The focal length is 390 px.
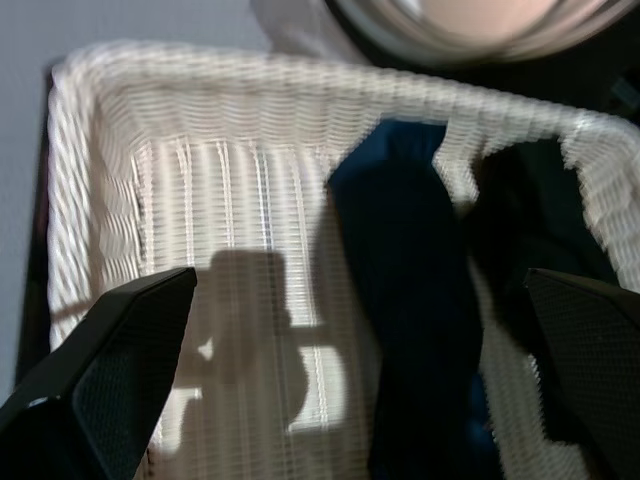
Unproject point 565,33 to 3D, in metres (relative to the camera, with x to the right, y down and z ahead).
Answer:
(0.191, -0.165, 0.298)

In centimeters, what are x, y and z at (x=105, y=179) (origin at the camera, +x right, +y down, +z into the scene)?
(-12.1, -3.8, 22.0)

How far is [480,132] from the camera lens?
31.2 cm

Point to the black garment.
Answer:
[530, 210]

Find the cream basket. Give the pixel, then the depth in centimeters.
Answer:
[120, 120], 22.5 centimeters

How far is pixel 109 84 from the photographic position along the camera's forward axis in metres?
0.21

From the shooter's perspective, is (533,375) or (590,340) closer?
(590,340)

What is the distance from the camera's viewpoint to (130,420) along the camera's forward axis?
0.08 m

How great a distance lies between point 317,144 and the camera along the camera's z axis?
29.2cm

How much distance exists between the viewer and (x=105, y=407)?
0.07 m

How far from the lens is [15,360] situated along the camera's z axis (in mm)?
220

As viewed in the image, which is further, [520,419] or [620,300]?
[520,419]

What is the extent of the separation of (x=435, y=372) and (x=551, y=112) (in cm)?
23.2

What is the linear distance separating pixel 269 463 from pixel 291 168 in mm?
198

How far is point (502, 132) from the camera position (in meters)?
0.32

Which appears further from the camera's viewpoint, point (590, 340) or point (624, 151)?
point (624, 151)

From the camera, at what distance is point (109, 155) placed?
0.23 m

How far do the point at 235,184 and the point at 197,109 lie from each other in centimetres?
5.4

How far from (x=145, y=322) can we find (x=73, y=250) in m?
0.14
